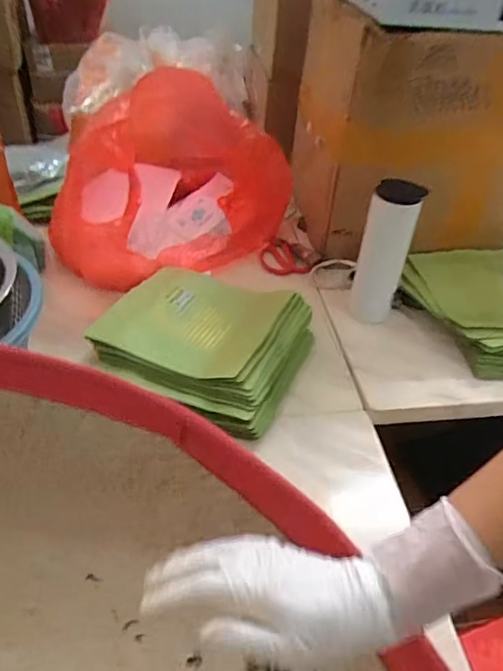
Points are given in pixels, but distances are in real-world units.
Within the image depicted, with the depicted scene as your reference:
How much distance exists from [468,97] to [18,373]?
2.451 ft

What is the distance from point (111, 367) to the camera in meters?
0.707

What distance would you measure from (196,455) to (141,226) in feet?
1.576

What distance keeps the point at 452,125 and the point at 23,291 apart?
0.685 m

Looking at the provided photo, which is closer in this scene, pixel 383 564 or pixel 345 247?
pixel 383 564

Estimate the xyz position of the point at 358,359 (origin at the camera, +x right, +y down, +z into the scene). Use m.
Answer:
(0.161, 0.036, 0.806)

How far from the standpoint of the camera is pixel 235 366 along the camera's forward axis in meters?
0.733

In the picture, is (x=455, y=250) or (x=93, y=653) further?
(x=455, y=250)

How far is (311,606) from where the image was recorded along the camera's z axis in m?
0.337

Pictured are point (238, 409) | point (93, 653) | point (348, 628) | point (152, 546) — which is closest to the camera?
point (348, 628)

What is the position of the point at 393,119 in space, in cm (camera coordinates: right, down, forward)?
(21.0, -32.0, 78.9)

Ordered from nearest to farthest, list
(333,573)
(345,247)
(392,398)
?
1. (333,573)
2. (392,398)
3. (345,247)

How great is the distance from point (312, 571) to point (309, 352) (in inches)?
17.32

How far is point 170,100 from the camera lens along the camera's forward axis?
914mm

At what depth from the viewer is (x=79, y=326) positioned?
2.653ft

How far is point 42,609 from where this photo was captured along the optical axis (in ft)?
1.618

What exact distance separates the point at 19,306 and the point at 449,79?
0.691 metres

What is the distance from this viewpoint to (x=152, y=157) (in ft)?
3.801

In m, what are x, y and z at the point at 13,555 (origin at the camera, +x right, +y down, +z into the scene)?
(-0.229, 0.211, 0.513)

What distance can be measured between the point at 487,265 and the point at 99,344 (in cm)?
71.3

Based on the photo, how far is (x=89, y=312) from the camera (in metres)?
0.828

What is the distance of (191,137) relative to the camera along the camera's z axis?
1.064 meters

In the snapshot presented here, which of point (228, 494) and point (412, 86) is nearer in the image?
point (228, 494)
